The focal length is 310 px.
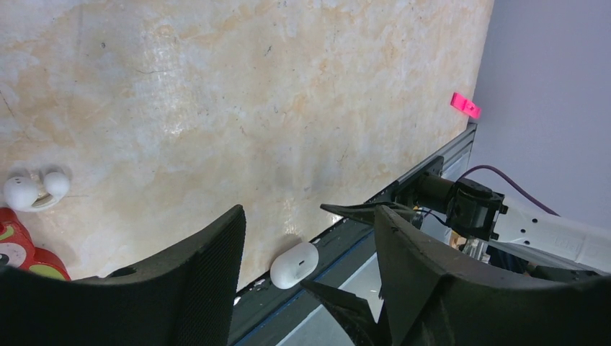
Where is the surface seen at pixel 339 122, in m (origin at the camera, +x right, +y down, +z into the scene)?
(0.033, -0.059, 0.362)

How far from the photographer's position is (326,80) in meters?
0.324

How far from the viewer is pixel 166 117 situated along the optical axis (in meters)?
0.215

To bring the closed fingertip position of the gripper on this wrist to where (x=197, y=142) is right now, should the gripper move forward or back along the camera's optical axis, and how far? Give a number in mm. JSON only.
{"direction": "forward", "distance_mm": 89}

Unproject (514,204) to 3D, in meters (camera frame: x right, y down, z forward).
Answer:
(0.316, 0.048, 0.477)

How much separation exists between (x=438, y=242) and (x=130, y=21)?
20.2cm

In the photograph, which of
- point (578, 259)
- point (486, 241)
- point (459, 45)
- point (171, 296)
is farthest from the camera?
point (459, 45)

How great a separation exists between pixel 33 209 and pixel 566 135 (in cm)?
86.2

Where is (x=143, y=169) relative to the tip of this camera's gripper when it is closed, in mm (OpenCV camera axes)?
(-115, -22, 65)

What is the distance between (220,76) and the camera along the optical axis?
235 millimetres

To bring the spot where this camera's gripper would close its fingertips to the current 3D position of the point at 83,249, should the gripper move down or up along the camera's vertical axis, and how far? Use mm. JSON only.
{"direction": "down", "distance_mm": 30}

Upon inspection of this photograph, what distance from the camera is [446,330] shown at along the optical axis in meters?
0.071

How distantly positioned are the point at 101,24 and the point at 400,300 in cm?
20.5

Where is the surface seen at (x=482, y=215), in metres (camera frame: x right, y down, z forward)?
(0.268, 0.066, 0.483)

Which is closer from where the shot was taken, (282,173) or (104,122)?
(104,122)

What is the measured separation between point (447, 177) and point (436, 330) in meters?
0.723

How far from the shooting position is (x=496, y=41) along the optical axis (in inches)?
26.86

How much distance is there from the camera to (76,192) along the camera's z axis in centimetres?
18.8

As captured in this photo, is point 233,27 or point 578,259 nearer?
point 233,27

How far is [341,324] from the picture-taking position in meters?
0.296

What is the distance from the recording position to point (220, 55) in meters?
0.229

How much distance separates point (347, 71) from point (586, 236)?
40.1 centimetres

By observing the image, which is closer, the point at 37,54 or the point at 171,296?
the point at 171,296

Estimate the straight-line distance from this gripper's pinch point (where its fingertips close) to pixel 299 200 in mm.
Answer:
204

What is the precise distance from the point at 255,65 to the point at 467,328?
0.784 ft

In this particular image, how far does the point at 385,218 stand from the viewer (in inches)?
5.07

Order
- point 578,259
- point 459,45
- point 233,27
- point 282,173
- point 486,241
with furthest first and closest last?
point 459,45
point 486,241
point 578,259
point 282,173
point 233,27
